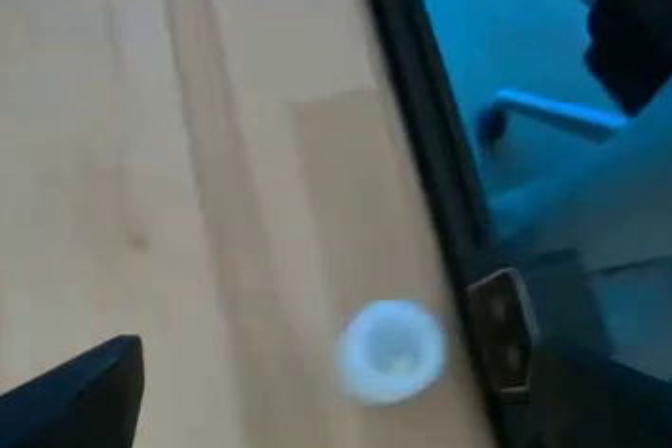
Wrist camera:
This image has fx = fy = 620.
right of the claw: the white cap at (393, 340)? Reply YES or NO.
YES
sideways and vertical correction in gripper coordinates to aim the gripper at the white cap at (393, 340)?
2.7 centimeters to the right, 3.6 centimeters down
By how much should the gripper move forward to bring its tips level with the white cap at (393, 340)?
8.5 centimeters
